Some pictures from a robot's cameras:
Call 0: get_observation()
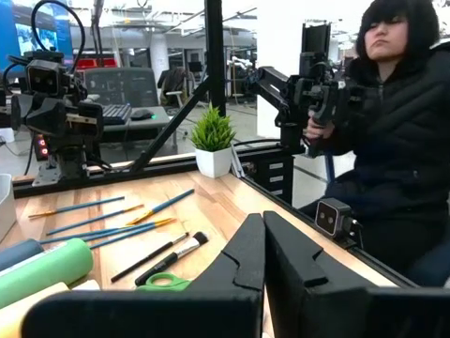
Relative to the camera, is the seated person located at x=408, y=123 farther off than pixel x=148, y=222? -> Yes
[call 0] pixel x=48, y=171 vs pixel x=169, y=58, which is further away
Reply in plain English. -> Of pixel x=48, y=171 and pixel x=169, y=58, the camera is farther from pixel x=169, y=58.
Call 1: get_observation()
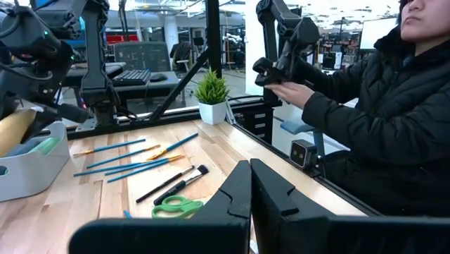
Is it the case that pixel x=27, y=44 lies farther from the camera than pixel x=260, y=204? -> Yes
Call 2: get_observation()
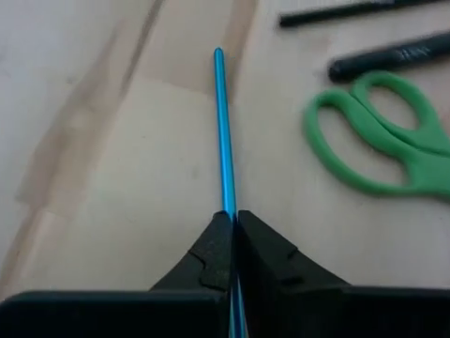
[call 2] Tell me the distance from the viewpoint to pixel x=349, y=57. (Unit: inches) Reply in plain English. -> The camera's distance to pixel x=349, y=57 comes out to 5.5 inches.
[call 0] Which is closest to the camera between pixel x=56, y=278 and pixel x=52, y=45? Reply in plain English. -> Of the two, pixel x=56, y=278 and pixel x=52, y=45, the one nearest the camera is pixel x=56, y=278.
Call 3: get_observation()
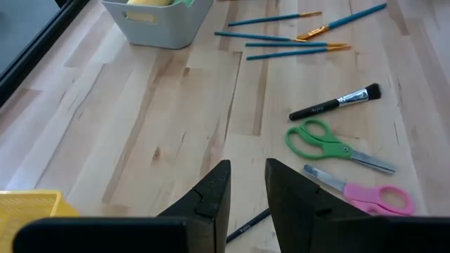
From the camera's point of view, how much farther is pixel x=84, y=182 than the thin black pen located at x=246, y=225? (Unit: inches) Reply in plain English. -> The front-to-back separation from the thin black pen located at x=246, y=225 back to pixel x=84, y=182 is 1.6 inches.
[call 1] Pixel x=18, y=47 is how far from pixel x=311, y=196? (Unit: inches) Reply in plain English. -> The 3D distance between pixel x=311, y=196 and pixel x=18, y=47 comes to 21.2 inches.
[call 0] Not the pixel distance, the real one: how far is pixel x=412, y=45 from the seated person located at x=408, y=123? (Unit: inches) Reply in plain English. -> As the crow flies, pixel x=412, y=45 to the seated person located at x=408, y=123 is 7.0 inches.
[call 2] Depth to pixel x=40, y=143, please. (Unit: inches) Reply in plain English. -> Measured from the camera, pixel x=40, y=143 is 4.4 inches away.
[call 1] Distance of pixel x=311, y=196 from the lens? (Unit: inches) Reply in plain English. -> From where the picture was taken, pixel x=311, y=196 is about 14.8 inches away.
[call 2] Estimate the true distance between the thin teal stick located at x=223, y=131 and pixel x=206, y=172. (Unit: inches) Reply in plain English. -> The estimated distance from pixel x=206, y=172 to the thin teal stick located at x=223, y=131 is 0.7 inches.
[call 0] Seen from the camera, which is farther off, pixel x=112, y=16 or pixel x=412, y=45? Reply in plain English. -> Between pixel x=112, y=16 and pixel x=412, y=45, the greater distance from the camera belongs to pixel x=112, y=16.
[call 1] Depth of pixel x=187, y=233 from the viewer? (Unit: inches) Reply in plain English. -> Pixel x=187, y=233 is at a depth of 1.4 inches.
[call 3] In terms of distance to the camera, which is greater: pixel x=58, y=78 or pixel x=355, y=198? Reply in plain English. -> Seen from the camera, of pixel x=58, y=78 and pixel x=355, y=198 the further one is pixel x=58, y=78.
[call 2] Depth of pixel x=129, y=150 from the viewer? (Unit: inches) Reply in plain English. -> The image puts pixel x=129, y=150 at a depth of 4.5 inches.
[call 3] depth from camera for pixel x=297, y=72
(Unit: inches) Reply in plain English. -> Pixel x=297, y=72 is at a depth of 13.6 inches.
